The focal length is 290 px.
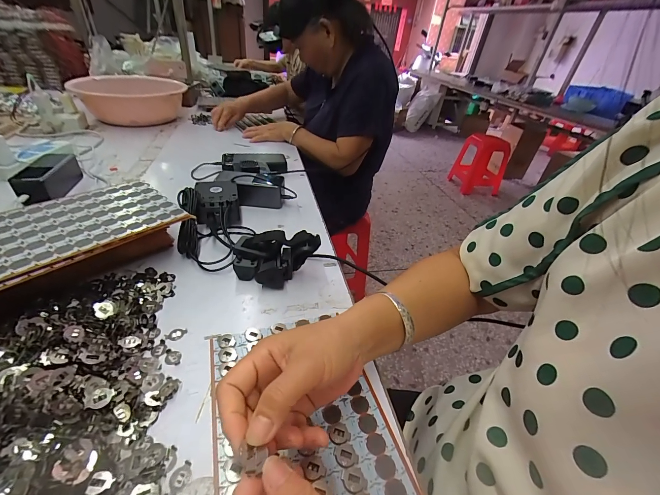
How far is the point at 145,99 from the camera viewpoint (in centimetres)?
90.5

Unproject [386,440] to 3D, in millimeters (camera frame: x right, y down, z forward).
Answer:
(52, 178, 269)

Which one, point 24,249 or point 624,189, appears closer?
point 624,189

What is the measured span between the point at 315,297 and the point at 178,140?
0.791 m

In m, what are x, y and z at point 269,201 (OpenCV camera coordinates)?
(-0.120, -0.091, 0.579)

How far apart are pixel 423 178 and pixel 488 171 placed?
514 mm

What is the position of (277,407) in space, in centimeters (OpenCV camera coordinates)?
(-3.4, 10.6, 19.2)

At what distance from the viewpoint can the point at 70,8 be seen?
1.318m

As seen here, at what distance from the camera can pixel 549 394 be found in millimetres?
200

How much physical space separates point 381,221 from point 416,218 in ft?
0.916

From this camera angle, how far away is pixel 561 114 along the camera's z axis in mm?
2200

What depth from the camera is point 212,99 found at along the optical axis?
48.28 inches

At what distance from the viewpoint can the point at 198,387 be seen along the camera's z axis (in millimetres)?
293

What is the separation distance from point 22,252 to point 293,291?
0.303 m

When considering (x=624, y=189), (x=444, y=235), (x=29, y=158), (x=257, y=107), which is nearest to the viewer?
(x=624, y=189)

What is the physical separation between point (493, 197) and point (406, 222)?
2.941 feet

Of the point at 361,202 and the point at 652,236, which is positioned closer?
the point at 652,236

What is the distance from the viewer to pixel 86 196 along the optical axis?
1.400 feet

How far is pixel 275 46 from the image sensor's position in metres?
0.782

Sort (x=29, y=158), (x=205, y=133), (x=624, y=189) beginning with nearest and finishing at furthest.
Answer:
(x=624, y=189), (x=29, y=158), (x=205, y=133)

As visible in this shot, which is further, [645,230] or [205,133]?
[205,133]

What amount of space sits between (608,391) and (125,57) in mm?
2005

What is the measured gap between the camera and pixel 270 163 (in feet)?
2.321
